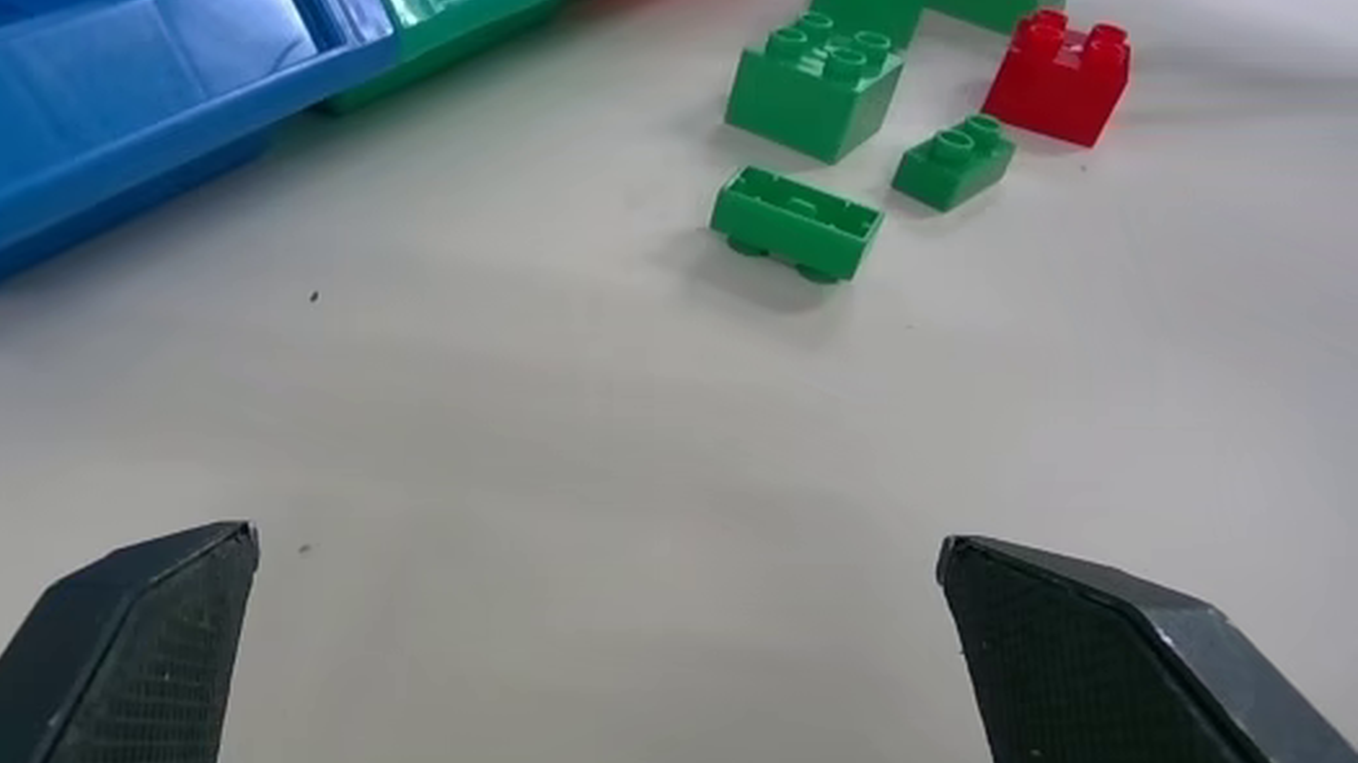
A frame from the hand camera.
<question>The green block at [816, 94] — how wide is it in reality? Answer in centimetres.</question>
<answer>4</answer>
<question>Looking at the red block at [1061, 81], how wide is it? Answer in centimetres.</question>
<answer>3</answer>
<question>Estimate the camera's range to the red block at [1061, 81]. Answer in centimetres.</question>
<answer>28</answer>
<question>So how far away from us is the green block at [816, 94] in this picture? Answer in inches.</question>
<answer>10</answer>
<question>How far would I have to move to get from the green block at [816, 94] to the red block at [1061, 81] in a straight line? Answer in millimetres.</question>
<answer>83</answer>
